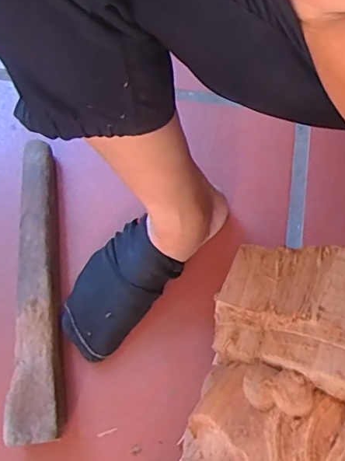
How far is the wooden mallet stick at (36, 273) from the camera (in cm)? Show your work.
Edges: (34, 138), (34, 443)
Physical size: about 33.3 cm
Size in pixels = 443 - 138 = 305 px
Focal length: about 480 px
Depth = focal length * physical size / size in pixels = 480 * 33.3 / 305 = 52.4 cm
